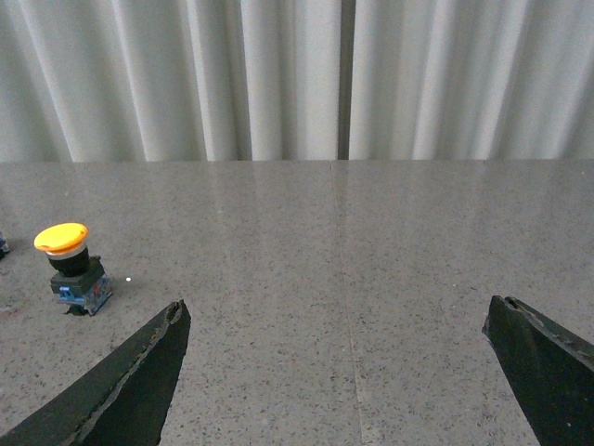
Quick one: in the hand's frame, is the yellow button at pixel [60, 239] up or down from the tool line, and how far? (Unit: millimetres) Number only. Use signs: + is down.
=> 88
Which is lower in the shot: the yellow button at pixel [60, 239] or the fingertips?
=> the fingertips
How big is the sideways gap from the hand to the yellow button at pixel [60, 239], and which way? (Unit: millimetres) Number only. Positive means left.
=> 201
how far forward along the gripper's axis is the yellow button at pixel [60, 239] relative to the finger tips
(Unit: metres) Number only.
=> 0.18
